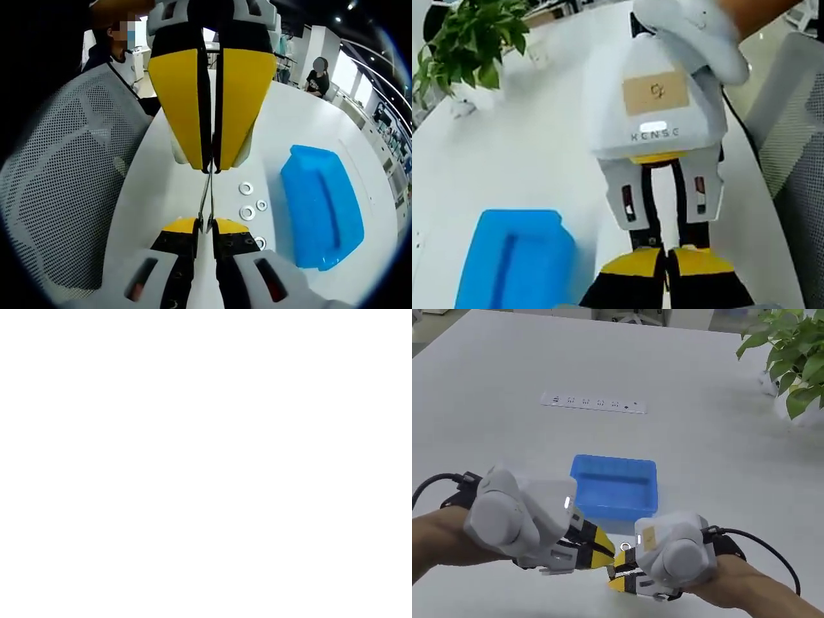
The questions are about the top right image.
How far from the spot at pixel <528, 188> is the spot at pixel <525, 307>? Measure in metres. ~0.182 m
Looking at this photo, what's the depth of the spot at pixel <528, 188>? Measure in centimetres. ~35.6 cm
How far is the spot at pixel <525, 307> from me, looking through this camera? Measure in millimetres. ~218 mm
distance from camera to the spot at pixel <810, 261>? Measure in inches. ~7.3 in
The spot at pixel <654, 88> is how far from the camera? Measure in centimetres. ~10.0 cm
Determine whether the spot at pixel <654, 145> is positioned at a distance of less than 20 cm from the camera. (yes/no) yes
